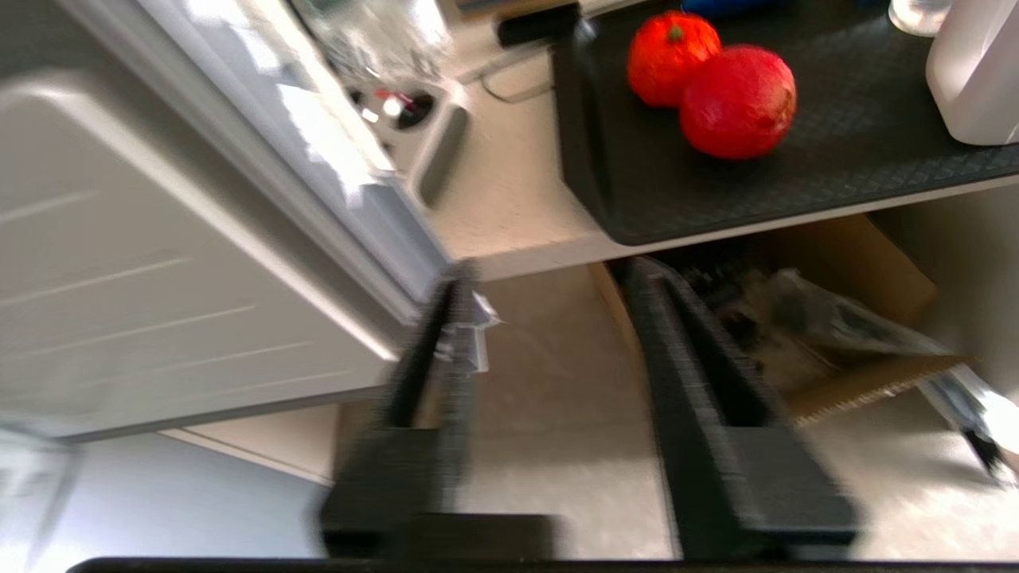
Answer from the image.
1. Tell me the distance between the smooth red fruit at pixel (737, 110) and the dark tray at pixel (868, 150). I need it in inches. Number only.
4.2
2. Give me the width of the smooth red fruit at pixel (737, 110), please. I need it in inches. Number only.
3.1
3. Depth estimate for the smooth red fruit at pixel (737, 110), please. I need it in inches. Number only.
14.8
